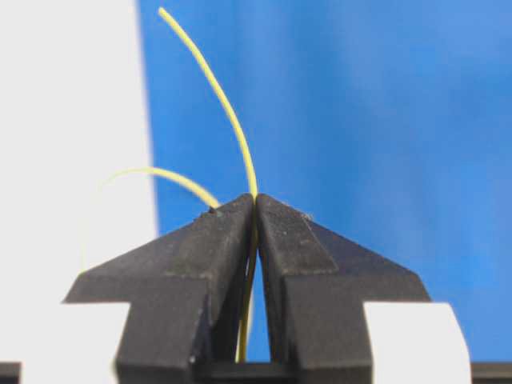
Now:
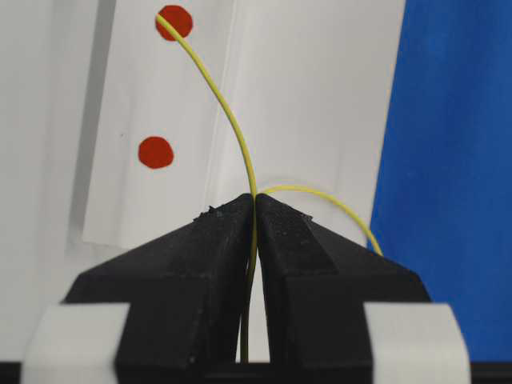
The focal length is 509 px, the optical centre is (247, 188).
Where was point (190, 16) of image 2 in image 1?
out of view
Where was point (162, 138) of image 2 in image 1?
out of view
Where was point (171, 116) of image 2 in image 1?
out of view
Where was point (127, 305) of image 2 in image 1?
on the gripper
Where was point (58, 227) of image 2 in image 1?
out of view
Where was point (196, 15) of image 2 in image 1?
out of view
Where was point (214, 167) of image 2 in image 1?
out of view
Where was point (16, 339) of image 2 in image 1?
out of view
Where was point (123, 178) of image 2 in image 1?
out of view
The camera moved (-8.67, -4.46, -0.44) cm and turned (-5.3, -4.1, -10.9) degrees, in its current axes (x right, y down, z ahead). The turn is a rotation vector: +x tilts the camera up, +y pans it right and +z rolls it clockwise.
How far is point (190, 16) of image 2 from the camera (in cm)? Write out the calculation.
In image 1: out of view, so can't triangulate
Depth ≈ 23.8 cm
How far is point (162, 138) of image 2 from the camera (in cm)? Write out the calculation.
In image 1: out of view, so can't triangulate
Depth ≈ 24.1 cm
